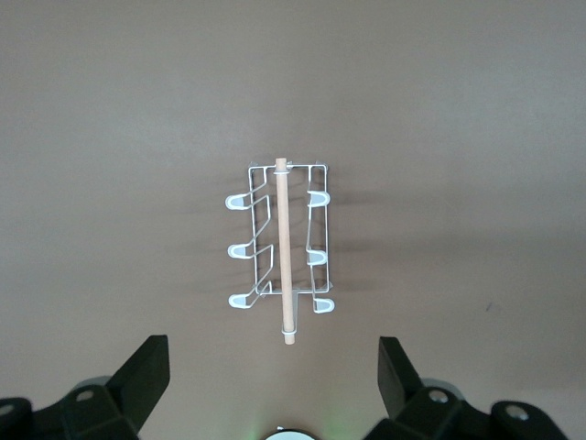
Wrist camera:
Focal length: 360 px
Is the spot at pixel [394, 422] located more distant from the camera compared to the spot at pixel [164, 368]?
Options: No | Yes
No
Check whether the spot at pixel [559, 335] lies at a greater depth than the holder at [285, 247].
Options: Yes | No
Yes
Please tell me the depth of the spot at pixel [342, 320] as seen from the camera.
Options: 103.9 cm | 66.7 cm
66.7 cm
